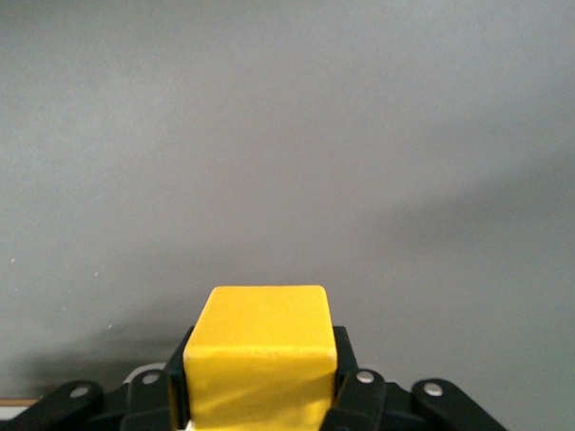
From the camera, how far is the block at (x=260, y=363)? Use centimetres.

Maybe 11.7 centimetres.

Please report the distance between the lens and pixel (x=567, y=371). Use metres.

0.446 metres.

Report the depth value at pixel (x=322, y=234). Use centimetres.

Maybe 39.5 centimetres.

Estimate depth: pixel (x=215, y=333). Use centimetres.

Maybe 12.7 centimetres.

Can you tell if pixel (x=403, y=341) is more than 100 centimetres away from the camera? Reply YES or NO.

NO

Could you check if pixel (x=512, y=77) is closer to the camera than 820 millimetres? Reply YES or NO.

YES

